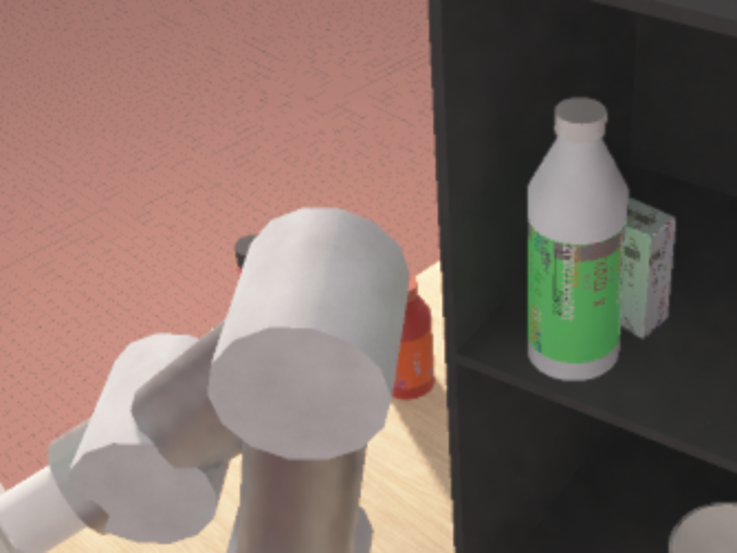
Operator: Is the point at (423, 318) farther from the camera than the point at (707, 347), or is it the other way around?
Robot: The point at (423, 318).
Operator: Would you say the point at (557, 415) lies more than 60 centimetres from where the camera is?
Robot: Yes.
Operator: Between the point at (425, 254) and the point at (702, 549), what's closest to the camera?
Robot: The point at (702, 549).
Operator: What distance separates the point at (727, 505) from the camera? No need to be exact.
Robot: 105 centimetres.
